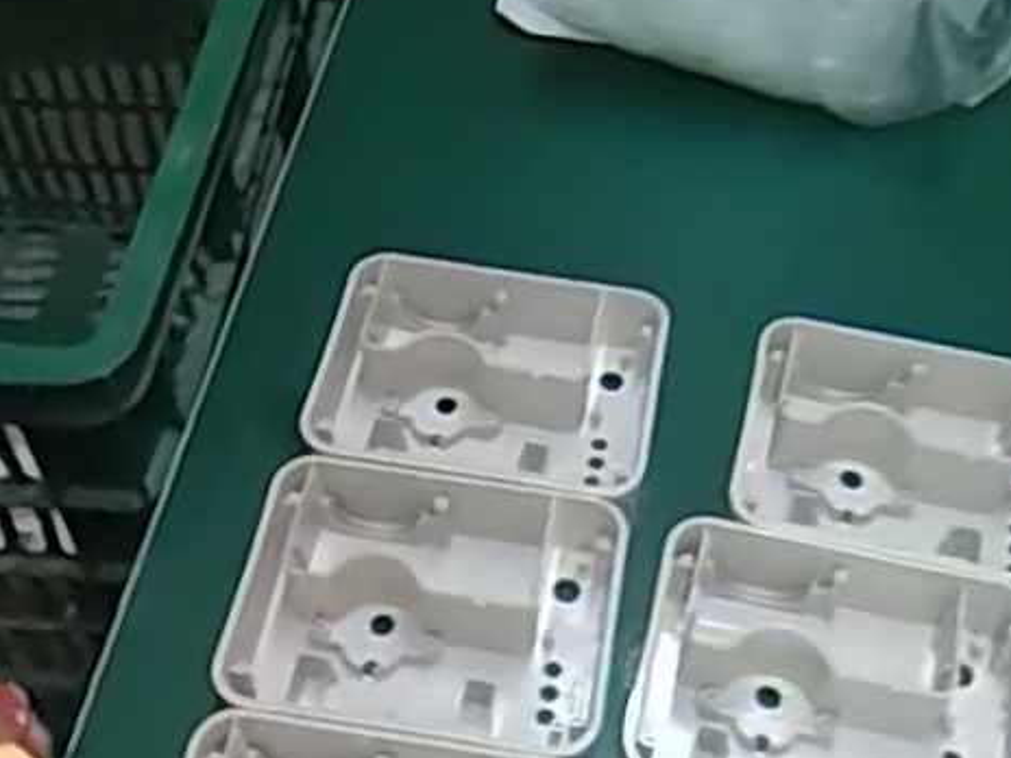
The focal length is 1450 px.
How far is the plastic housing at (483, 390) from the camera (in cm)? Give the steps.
Endpoints: (323, 349), (658, 400)
Actual size ≈ 13.2 cm
Size in pixels = sqrt((658 - 323)^2 + (400 - 349)^2) = 339 px
Distance = focal length * actual size / size in pixels = 1450 * 13.2 / 339 = 56.5 cm
